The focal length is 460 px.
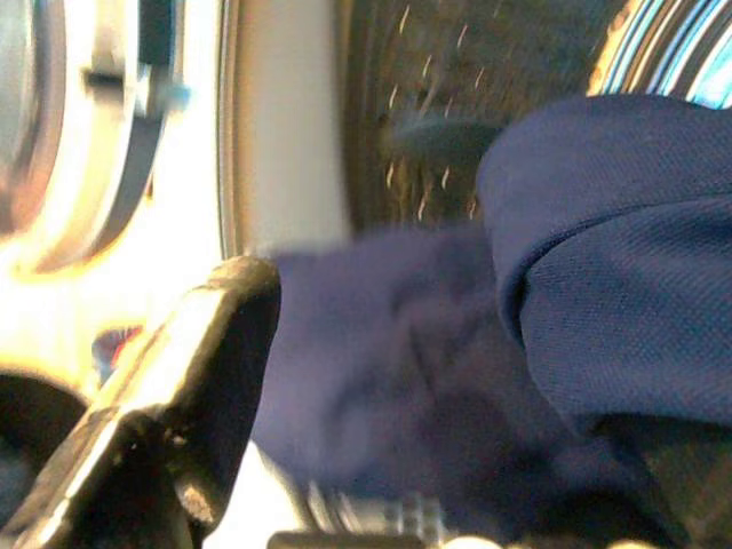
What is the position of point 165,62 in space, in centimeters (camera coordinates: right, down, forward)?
(-10.0, -10.2, 22.7)

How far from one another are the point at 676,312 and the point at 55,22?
0.280 metres

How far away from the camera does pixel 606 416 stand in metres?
0.078

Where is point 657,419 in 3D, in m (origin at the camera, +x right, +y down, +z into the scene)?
(0.044, 0.023, 0.070)

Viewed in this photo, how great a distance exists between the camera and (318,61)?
25.8 cm

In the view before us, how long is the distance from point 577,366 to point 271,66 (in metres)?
0.217

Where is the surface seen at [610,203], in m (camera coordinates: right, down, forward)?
(0.042, -0.011, 0.079)

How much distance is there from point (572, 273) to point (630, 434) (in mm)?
28

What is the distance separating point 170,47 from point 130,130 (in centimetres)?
4.7

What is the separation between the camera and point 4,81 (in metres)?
0.233

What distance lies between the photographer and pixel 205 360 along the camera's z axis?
0.205 feet

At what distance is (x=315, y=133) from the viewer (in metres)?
0.267

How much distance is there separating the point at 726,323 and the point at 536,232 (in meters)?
0.035

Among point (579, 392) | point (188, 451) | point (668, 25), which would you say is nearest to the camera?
point (188, 451)

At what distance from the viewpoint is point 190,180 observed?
0.260 metres

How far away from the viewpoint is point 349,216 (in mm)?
293

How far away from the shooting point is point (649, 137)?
0.086 m

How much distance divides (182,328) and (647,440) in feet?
0.236

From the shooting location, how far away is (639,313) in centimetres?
7.2

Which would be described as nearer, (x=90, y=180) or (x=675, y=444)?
(x=675, y=444)

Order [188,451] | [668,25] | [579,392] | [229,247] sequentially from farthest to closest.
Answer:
[668,25] > [229,247] > [579,392] > [188,451]

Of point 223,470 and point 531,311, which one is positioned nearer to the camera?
point 223,470

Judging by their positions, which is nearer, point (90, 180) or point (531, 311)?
point (531, 311)
